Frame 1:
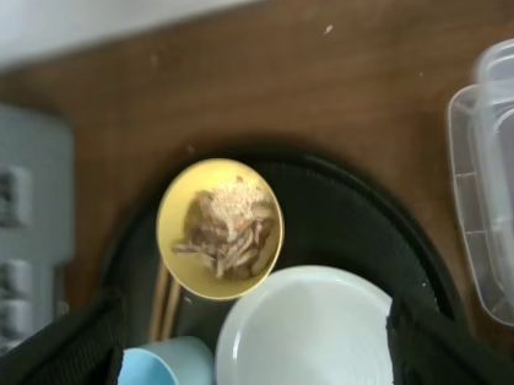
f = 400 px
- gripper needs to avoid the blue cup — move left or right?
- right
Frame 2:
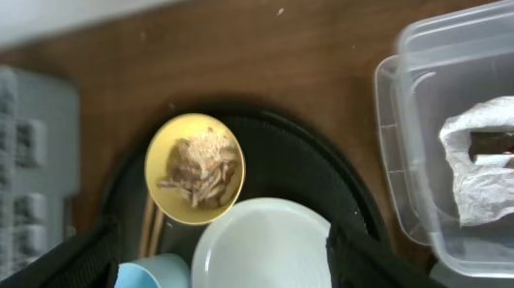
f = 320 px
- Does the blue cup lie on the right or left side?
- left
